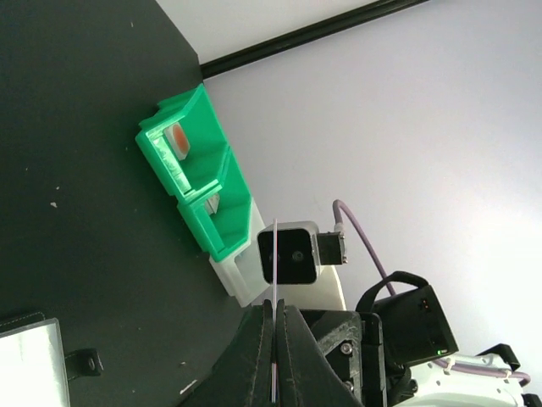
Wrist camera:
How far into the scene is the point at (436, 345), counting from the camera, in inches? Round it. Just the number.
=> 10
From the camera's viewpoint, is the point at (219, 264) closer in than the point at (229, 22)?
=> Yep.
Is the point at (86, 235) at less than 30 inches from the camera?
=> Yep.
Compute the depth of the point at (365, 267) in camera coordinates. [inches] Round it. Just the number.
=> 30
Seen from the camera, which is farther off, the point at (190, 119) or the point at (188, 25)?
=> point at (188, 25)
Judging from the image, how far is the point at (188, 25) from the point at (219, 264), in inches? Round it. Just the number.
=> 23
